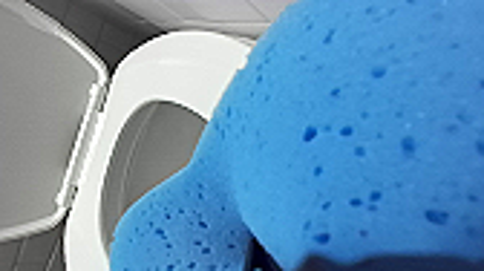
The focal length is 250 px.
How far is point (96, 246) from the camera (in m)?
0.352
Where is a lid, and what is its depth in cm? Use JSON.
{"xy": [53, 70], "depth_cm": 39.1}
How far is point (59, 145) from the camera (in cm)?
40.8
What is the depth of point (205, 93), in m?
0.261
